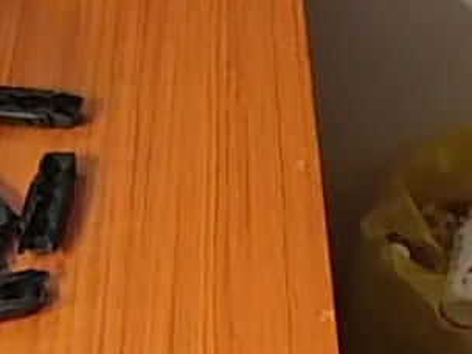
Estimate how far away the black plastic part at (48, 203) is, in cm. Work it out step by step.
Endpoints: (60, 151), (37, 255)
Actual size ~ 5.9 cm
Apparent size = sqrt((60 - 37)**2 + (255 - 151)**2) = 107 px
Focal length ~ 910 px
Depth = focal length * actual size / apparent size = 910 * 5.9 / 107 = 50.2 cm
